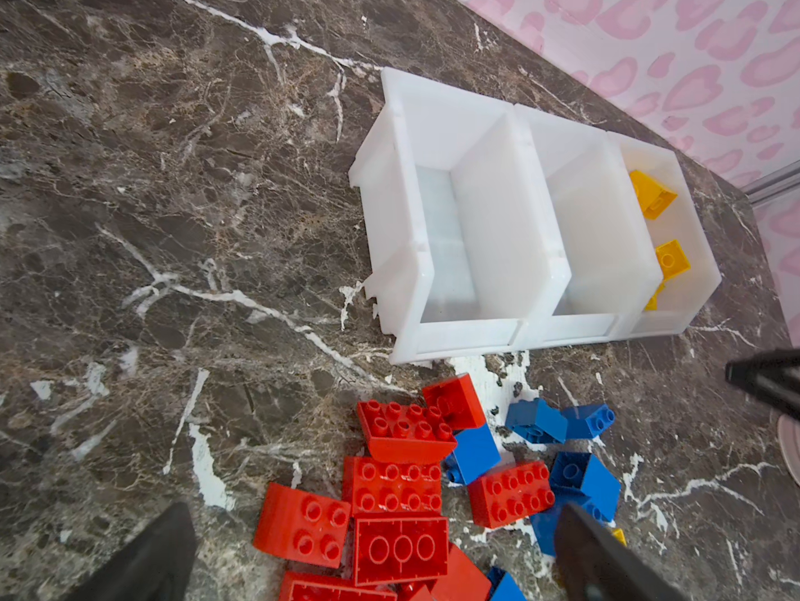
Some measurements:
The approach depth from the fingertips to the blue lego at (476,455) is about 138 mm.
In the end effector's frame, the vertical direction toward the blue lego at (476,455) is down.
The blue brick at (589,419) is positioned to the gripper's right.
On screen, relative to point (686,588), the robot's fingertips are higher.
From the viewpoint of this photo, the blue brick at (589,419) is 303 mm away.
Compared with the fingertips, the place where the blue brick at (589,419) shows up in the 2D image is higher.
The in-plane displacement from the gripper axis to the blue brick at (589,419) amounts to 174 mm to the right and 124 mm down.
